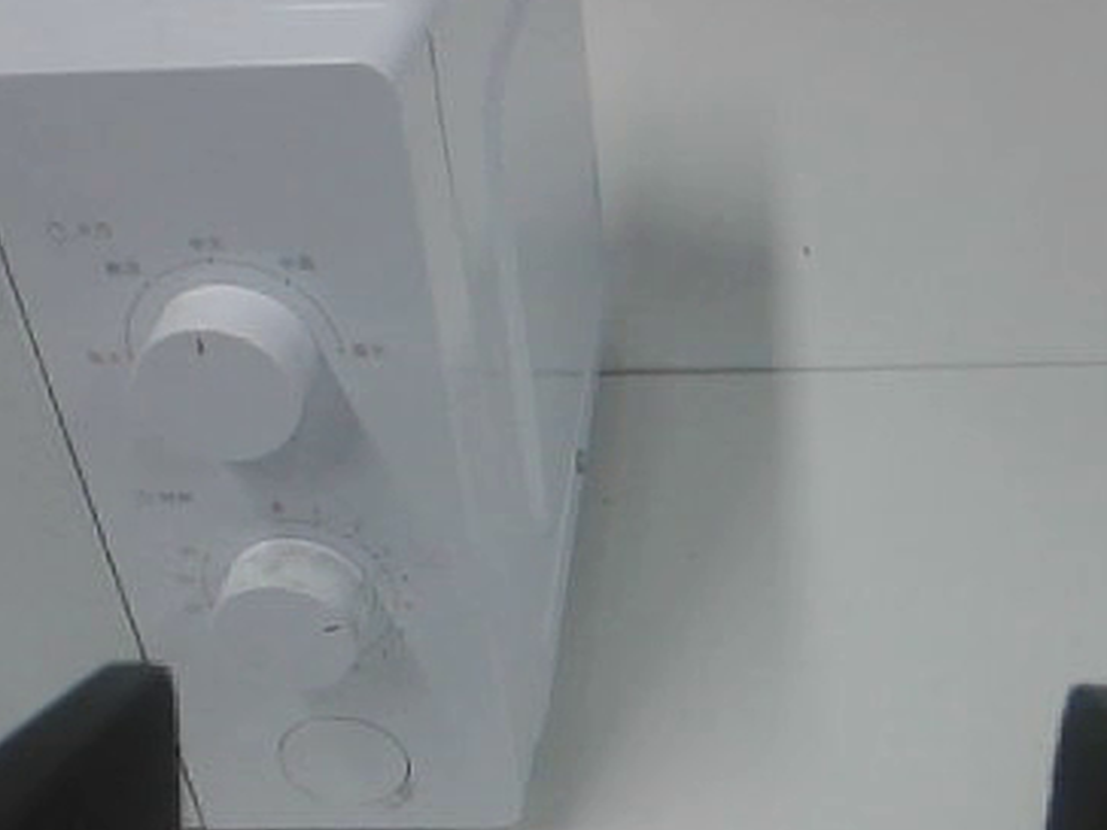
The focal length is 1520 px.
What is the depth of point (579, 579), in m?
0.525
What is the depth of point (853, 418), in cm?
58.7
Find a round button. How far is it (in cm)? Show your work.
Position in the image: (223, 366)
Edge pixels: (194, 455), (252, 291)
Span in pixels = √((252 − 194)² + (455 − 291)²) = 174 px
True span ≈ 3.9 cm
Depth = focal length × true span ÷ span in pixels = 1520 × 3.9 ÷ 174 = 34.1 cm
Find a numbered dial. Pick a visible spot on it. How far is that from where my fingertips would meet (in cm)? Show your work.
Where the fingertips would meet: at (631, 779), depth ≈ 12.0 cm
Numbered dial: at (299, 615), depth ≈ 35.8 cm
Ahead = object depth − fingertip depth = 35.8 − 12.0 = 23.8 cm
Right of the fingertips ≈ -7.8 cm
Down from the fingertips ≈ 2.3 cm
Distance = √(ahead² + right² + down²) = √(23.8² + (-7.8)² + 2.3²) = 25.2 cm
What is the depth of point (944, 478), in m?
0.555
